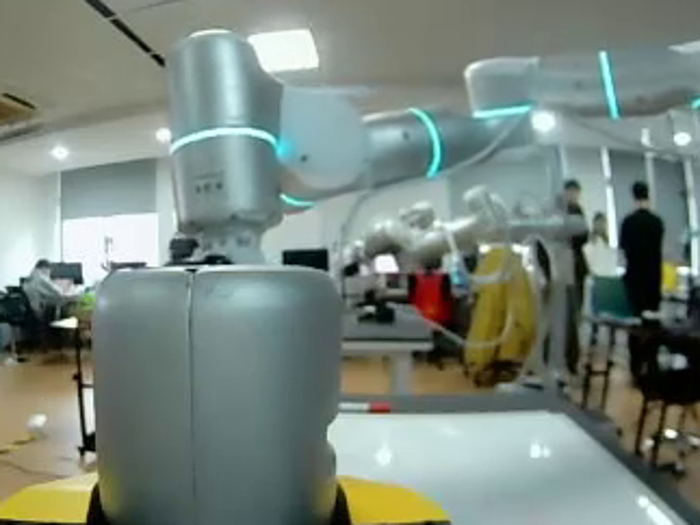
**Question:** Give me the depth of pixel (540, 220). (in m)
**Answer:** 1.92 meters.

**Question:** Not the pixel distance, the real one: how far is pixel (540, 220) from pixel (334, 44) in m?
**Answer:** 2.11 meters.

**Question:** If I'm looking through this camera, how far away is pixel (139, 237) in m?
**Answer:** 4.90 meters.

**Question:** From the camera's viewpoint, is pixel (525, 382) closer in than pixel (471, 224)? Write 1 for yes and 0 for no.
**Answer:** 0

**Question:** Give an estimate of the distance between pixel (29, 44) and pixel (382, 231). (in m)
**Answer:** 2.67 meters.

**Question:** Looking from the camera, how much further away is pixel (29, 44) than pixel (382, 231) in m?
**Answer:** 0.51 meters.

